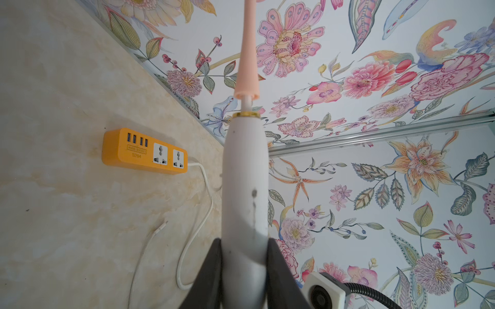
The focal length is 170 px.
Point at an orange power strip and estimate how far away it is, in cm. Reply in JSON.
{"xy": [131, 149], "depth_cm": 26.0}
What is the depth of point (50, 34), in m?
0.210
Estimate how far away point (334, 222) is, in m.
0.663
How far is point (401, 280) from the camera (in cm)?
55.3
